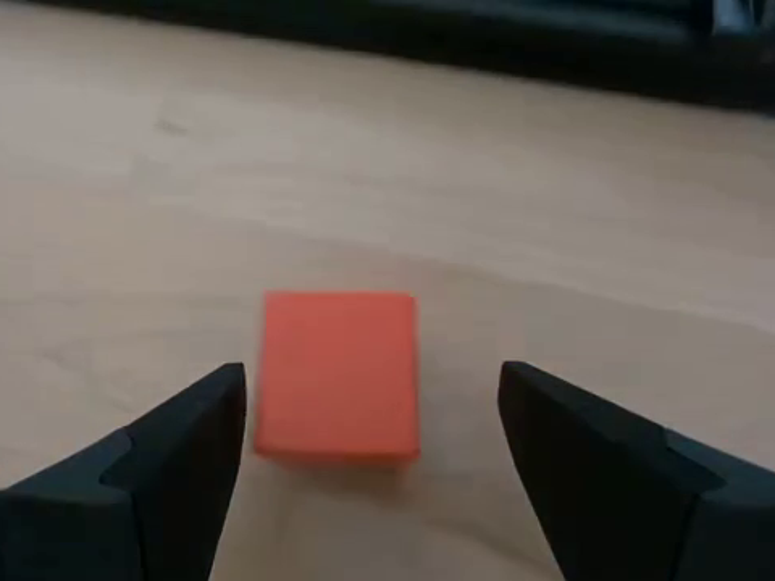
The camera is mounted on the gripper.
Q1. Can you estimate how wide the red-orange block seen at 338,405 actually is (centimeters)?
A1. My estimate is 2.9 cm.

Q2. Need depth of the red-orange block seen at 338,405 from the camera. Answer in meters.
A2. 0.095 m, roughly.

